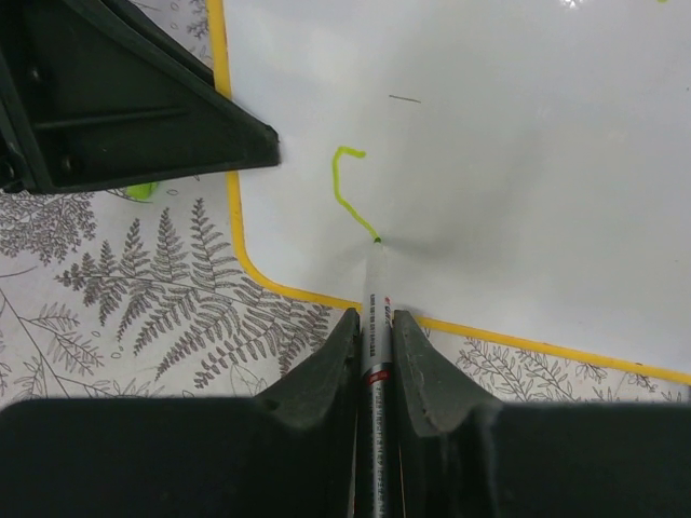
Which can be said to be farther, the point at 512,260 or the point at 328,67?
the point at 512,260

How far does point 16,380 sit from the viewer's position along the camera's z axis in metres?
0.256

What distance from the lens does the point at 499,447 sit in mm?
32

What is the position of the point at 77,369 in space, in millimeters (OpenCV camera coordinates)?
(-141, 58, 255)

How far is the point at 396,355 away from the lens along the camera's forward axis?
0.363 feet

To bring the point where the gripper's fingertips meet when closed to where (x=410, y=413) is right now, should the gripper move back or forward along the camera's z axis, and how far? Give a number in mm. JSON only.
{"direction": "back", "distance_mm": 77}

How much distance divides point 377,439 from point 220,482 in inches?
2.81

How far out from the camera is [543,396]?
0.761 feet

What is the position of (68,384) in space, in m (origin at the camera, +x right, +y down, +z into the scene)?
(-0.144, 0.066, 0.253)

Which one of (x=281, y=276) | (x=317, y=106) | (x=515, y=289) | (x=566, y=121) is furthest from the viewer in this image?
(x=281, y=276)

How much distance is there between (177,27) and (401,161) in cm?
21.5

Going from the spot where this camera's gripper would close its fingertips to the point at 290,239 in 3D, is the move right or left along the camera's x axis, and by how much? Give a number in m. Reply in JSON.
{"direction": "left", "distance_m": 0.035}

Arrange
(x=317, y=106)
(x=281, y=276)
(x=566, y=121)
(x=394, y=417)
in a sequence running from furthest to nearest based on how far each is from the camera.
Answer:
1. (x=281, y=276)
2. (x=317, y=106)
3. (x=566, y=121)
4. (x=394, y=417)

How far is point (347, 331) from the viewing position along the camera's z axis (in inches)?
4.81

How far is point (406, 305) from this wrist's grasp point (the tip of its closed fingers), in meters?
0.073

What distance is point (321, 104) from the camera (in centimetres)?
17.2

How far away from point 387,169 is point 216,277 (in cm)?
12.7

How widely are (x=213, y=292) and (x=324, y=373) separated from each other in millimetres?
180

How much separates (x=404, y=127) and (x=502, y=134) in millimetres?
35

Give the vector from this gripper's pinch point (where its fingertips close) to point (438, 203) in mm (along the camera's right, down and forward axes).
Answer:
(26, -42, 35)

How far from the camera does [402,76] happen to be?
0.158 meters

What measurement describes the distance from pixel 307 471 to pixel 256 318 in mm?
209

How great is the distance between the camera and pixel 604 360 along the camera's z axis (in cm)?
21.0

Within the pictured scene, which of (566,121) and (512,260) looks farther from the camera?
(512,260)

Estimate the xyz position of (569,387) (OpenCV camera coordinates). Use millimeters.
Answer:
(116, 67, 232)

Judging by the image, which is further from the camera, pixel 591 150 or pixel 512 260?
pixel 512 260

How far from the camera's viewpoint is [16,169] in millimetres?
166
